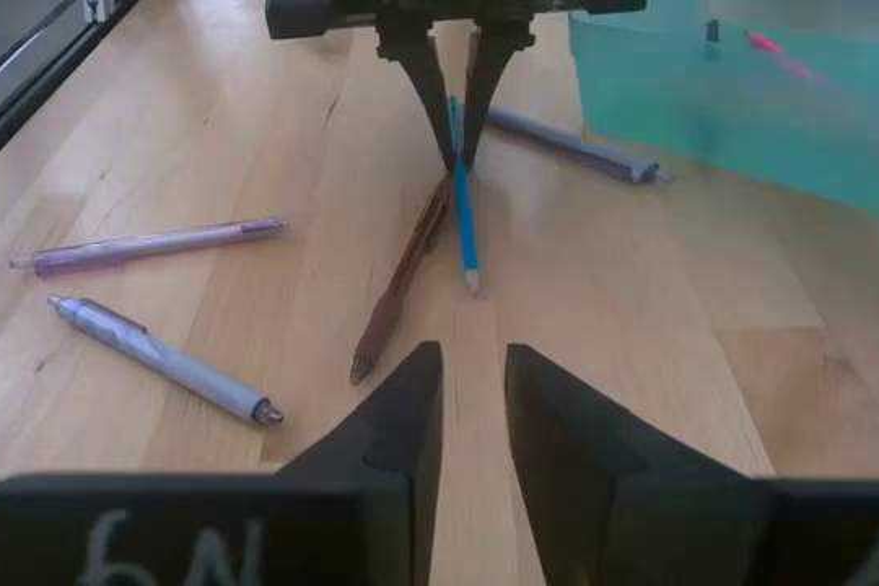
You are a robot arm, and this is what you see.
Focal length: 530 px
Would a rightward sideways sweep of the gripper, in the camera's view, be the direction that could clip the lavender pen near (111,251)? no
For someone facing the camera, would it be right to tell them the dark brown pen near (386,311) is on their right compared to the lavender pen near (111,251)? no
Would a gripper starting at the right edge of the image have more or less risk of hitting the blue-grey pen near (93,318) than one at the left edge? less
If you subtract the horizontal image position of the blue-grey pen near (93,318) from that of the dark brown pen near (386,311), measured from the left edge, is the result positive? yes
